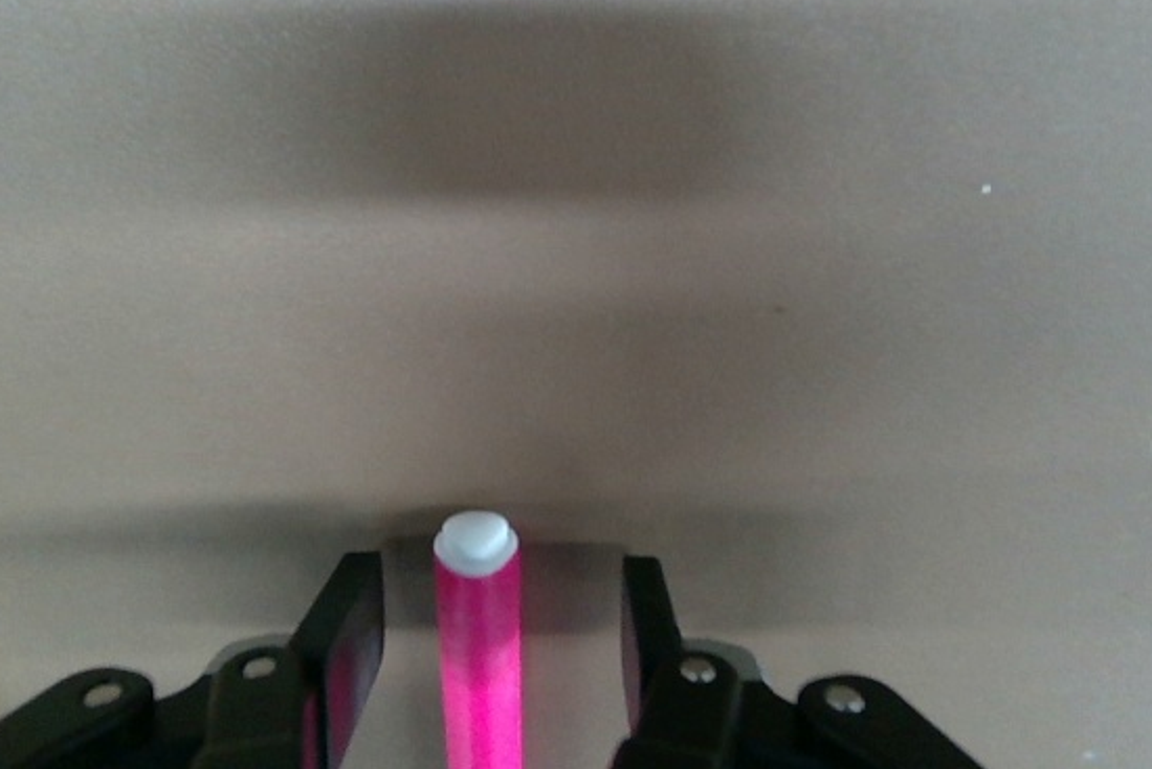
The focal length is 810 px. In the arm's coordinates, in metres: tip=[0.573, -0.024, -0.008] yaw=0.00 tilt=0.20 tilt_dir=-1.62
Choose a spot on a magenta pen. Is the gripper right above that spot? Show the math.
Magenta pen: pixel (476, 682)
Where the gripper would land: (507, 600)
Error right in the image ≈ -0.005 m
Error up in the image ≈ -0.004 m
Image right, in the arm's axes = (cos(yaw), sin(yaw)) = (cos(0.00), sin(0.00)) = (1.000, 0.000)
Image up, in the arm's axes = (-sin(yaw), cos(yaw)) = (0.000, 1.000)
Move = error right · image right + error up · image up = -0.005 · (1.000, 0.000) + (-0.004) · (0.000, 1.000) = (-0.005, -0.004) m
Goal = tip + move = (0.573, -0.024) + (-0.005, -0.004) = (0.568, -0.028) m
Distance to move = √((-0.005)² + (-0.004)²) = 0.006 m
Lined up (within 0.02 m)? 0.006 < 0.02, so yes
